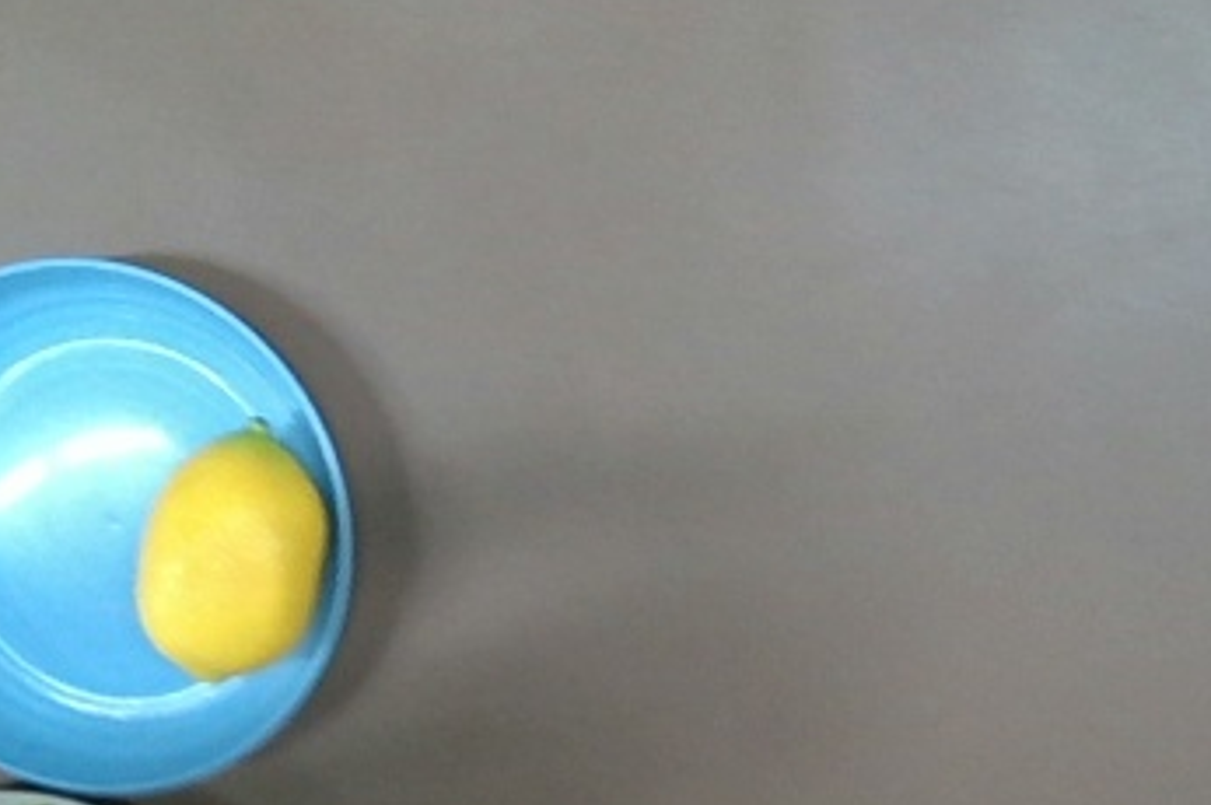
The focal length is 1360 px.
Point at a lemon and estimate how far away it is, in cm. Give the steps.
Location: (239, 554)
Edges: (154, 644), (314, 483)
Apparent span = √((314 - 154)² + (644 - 483)²) = 227 px
Actual span ≈ 7.6 cm
Depth = focal length × actual span / apparent span = 1360 × 7.6 / 227 = 45.5 cm
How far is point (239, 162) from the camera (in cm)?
49.0
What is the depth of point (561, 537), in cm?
50.4
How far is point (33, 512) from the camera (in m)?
0.508
